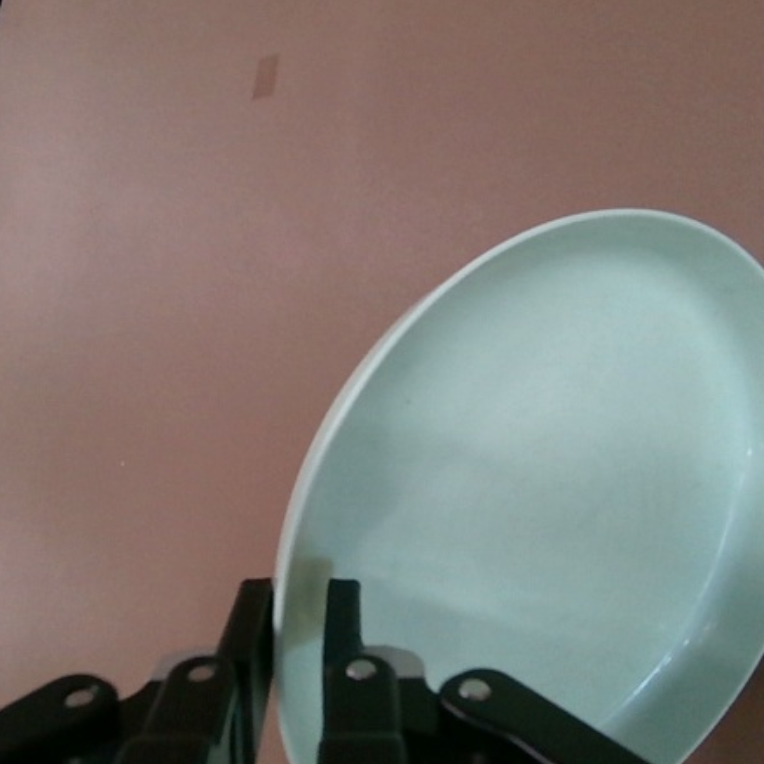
Operator: Where is the plate seen at (567, 494) relative to my fingertips, in my own frame? Measure in cm. Reply in plain English.
Robot: I'd say 6.9 centimeters right, 2.6 centimeters up and 1.7 centimeters forward.
